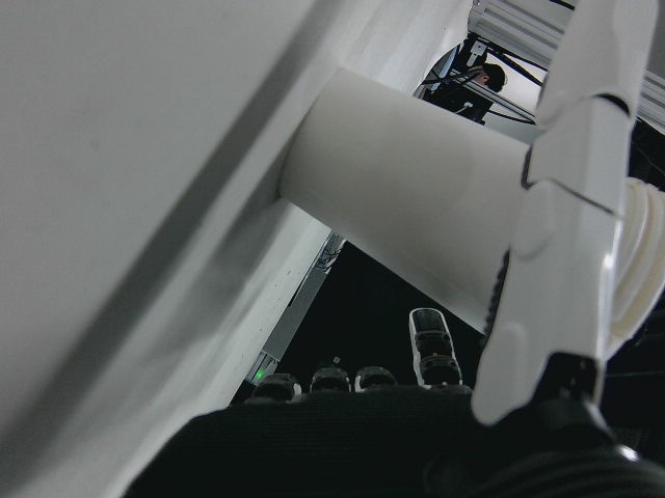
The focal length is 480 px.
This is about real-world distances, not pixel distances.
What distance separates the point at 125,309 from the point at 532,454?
0.08m

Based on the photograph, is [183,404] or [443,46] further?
[443,46]

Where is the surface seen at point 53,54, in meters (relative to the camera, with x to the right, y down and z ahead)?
(-0.028, -0.020, 0.049)

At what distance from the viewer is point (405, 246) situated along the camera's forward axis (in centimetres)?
15.7

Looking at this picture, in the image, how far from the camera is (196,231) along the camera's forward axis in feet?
0.39

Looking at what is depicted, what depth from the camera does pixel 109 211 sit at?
0.246 ft

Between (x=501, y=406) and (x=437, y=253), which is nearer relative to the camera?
(x=501, y=406)

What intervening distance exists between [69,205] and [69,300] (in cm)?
2.1

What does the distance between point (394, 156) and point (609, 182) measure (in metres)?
0.08

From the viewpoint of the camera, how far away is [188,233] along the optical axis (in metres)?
0.11

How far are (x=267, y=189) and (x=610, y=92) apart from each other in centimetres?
10.6

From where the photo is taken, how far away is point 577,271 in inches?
2.95

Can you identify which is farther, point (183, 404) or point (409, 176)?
point (183, 404)

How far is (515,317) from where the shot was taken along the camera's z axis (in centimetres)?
7.8

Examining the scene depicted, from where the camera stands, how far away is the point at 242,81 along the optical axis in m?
0.10

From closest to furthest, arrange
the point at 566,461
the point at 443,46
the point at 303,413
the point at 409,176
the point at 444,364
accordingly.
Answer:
the point at 566,461, the point at 303,413, the point at 409,176, the point at 444,364, the point at 443,46

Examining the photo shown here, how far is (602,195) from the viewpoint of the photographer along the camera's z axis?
7.9 cm

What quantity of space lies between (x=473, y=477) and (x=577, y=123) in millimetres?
63

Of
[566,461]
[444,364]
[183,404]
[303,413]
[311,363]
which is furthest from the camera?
[311,363]

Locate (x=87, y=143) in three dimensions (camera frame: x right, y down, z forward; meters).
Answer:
(-0.031, -0.014, 0.061)

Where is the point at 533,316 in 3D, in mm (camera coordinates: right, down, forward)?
(32, 10, 76)

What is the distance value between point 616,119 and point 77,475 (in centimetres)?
15.3

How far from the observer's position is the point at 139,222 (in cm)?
8.7
